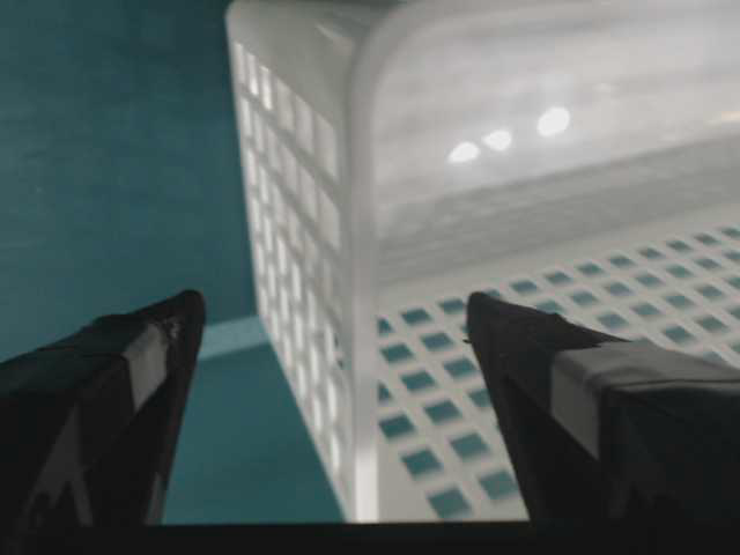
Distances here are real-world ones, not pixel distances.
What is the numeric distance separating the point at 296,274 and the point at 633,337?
5.41 inches

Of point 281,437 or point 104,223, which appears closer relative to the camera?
point 104,223

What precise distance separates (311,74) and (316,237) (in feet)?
0.131

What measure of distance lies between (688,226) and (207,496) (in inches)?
9.40

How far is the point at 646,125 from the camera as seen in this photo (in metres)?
0.307

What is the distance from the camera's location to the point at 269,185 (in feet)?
0.679

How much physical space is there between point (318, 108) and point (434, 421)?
0.400ft

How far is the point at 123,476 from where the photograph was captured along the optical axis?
129mm

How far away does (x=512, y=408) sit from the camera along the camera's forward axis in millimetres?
145

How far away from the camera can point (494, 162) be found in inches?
11.14

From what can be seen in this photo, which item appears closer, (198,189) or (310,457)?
(198,189)

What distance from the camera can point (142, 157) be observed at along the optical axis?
0.752 ft

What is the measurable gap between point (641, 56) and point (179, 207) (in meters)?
0.189

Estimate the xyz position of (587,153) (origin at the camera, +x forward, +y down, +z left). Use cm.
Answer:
(30.0, -4.9, -9.4)

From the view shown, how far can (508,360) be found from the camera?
141 millimetres

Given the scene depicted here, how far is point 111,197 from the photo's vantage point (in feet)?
0.755

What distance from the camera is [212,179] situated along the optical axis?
0.241m

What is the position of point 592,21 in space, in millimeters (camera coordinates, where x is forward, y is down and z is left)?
(274, -94, -88)

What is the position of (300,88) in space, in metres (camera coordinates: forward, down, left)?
(0.152, -0.038, 0.012)

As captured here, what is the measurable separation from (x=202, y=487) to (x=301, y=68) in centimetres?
19.5

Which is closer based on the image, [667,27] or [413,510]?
[413,510]
